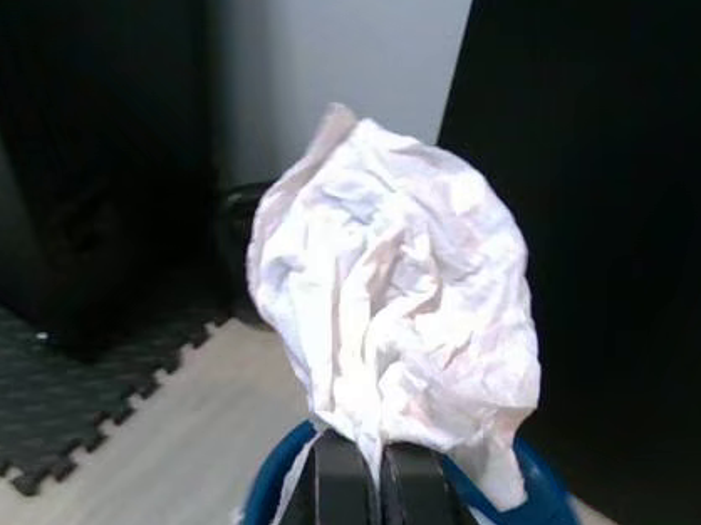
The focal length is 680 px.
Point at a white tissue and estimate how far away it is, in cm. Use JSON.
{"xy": [388, 257], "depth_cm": 12.3}
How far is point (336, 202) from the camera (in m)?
0.13
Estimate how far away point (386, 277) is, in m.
0.12
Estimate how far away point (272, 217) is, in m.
0.13
